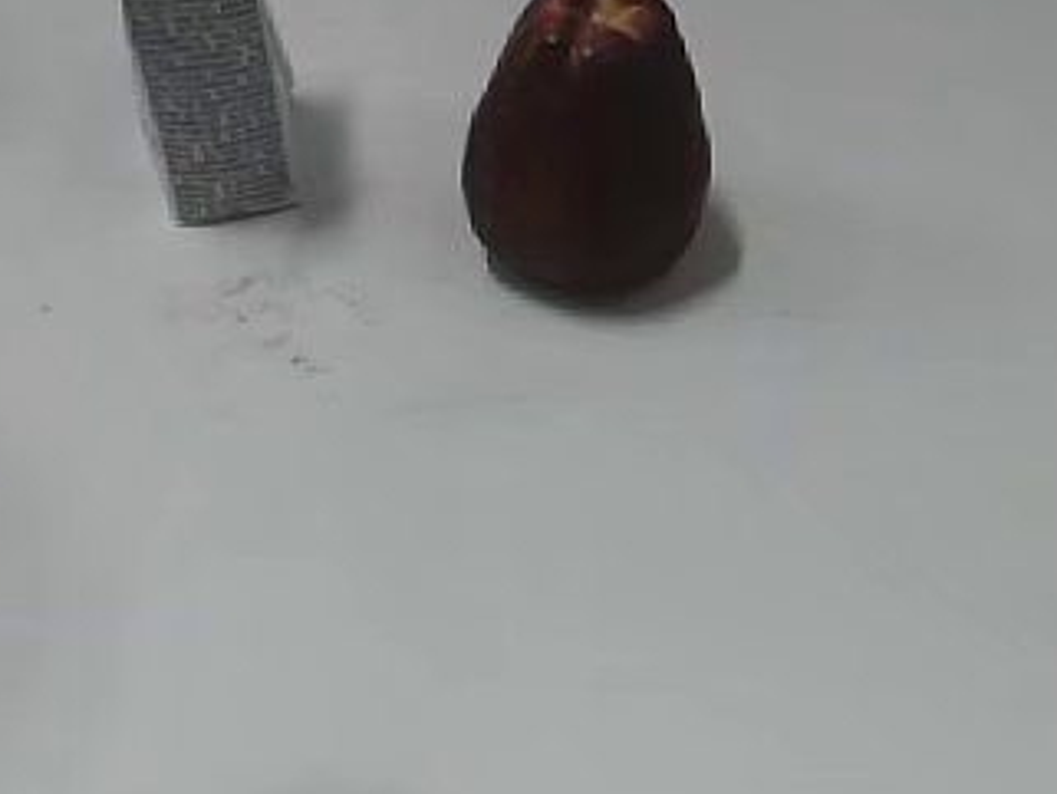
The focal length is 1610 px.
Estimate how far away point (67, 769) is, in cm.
41.0
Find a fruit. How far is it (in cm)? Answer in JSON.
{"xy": [584, 136], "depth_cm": 47.0}
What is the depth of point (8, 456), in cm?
47.9
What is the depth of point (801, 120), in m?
0.570
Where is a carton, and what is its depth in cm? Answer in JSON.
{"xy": [202, 54], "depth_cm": 49.3}
